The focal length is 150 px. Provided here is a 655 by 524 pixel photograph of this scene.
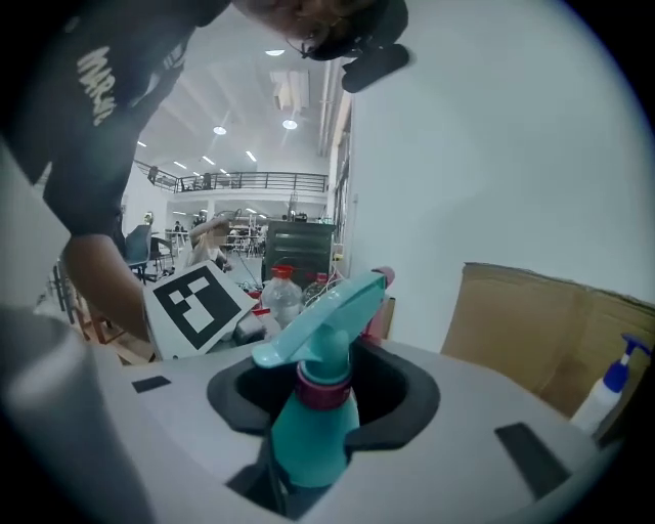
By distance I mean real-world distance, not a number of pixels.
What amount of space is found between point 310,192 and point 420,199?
6.330 meters

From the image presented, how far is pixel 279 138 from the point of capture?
515.8 centimetres

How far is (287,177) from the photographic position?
6.133 metres

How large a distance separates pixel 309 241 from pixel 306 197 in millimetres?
5761

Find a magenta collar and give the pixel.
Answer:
(323, 394)

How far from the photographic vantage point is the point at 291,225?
1112 mm

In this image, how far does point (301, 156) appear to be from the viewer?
5812 mm

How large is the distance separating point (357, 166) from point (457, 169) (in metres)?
1.436

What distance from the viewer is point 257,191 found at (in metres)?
6.034

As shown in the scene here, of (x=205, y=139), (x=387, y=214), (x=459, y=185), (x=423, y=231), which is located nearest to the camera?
(x=459, y=185)

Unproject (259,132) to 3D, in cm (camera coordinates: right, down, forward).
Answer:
(-262.0, -479.8, 473.6)

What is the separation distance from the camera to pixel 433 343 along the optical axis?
0.442 m

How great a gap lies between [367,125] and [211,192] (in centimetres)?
652.5

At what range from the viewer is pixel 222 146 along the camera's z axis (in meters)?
4.660

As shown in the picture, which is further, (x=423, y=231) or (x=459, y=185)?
(x=423, y=231)

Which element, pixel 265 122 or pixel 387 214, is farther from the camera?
pixel 265 122

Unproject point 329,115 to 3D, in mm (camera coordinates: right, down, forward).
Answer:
(50, -4444, 3846)

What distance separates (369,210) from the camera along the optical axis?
119.9 cm
